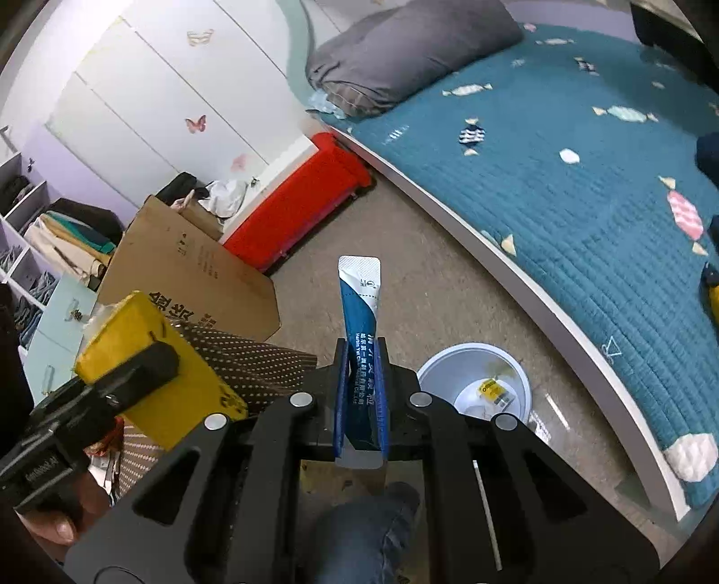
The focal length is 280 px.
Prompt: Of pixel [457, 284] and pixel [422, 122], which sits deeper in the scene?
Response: Pixel [457, 284]

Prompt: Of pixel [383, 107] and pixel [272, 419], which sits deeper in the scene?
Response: Pixel [383, 107]

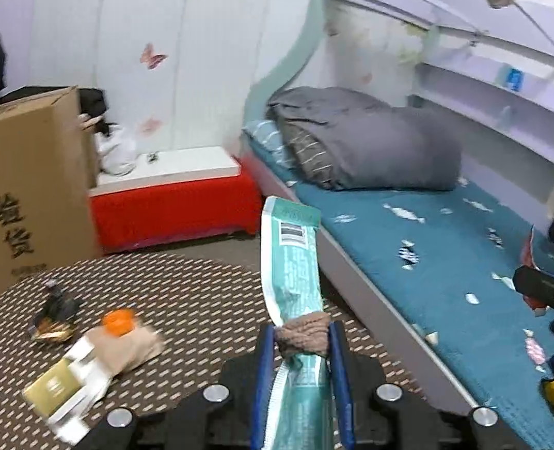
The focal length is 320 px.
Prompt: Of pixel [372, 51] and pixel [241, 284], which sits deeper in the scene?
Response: Pixel [372, 51]

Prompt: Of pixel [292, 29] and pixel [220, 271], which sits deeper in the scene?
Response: Pixel [292, 29]

